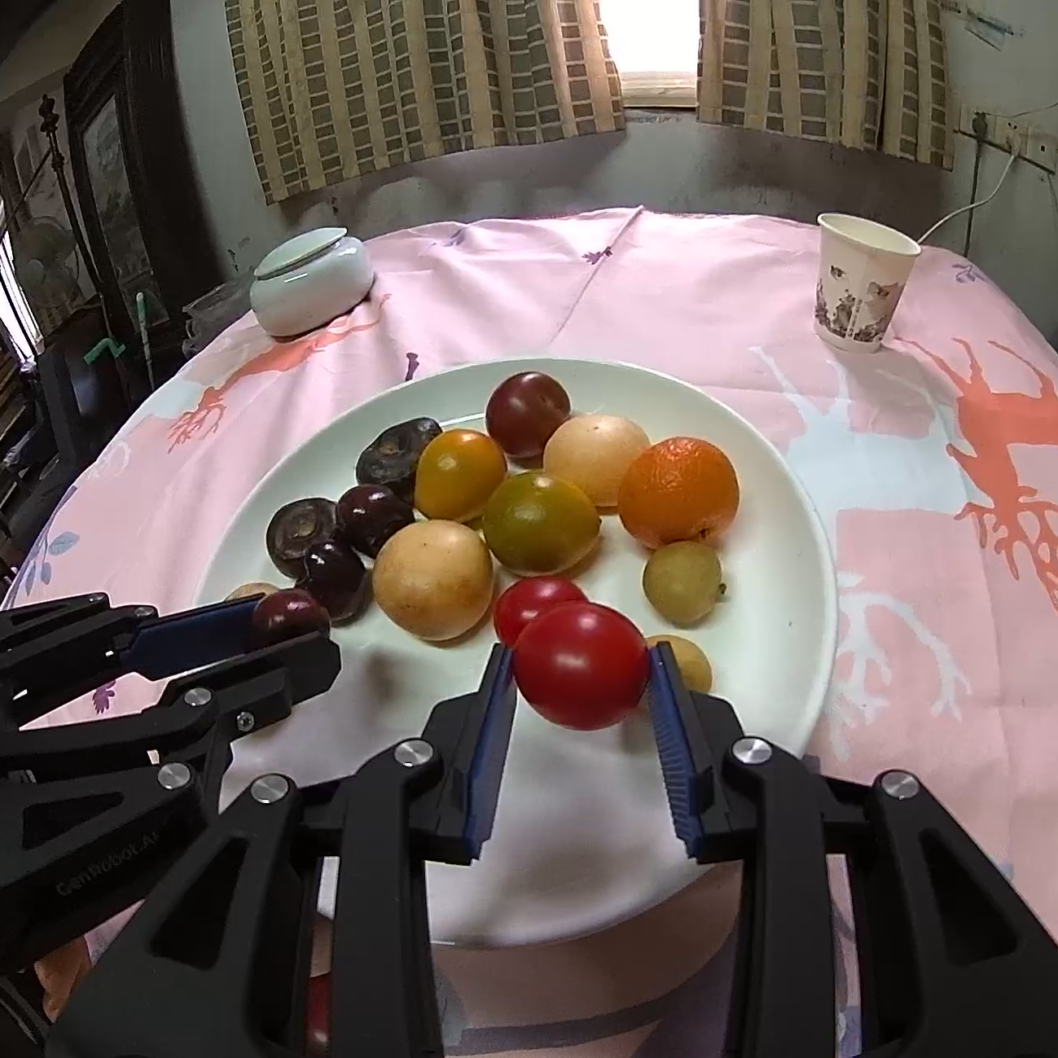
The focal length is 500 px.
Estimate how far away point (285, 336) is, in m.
0.435
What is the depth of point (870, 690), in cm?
15.2
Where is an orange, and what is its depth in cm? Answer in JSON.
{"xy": [679, 489], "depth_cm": 16.9}
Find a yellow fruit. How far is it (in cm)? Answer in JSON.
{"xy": [435, 577], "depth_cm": 16.6}
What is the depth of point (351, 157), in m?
0.828
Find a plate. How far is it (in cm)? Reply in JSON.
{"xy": [584, 849], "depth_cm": 12.7}
